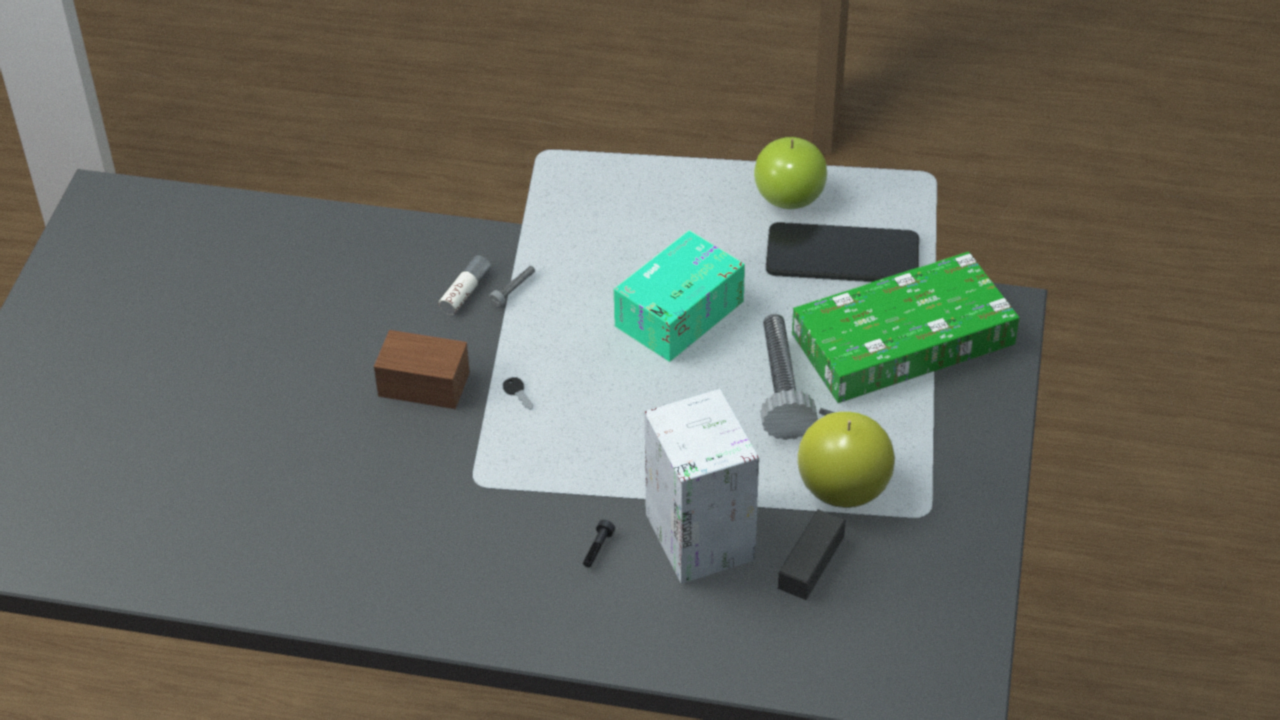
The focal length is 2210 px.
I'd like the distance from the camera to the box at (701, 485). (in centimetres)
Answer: The depth is 172 centimeters.
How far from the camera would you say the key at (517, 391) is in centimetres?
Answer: Roughly 195 centimeters.
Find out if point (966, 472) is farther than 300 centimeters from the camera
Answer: no
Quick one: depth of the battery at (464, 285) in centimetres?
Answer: Somewhere near 202 centimeters.
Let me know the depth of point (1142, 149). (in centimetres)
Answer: 358 centimeters.
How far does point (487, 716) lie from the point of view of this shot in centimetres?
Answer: The camera is 284 centimeters from point (487, 716).
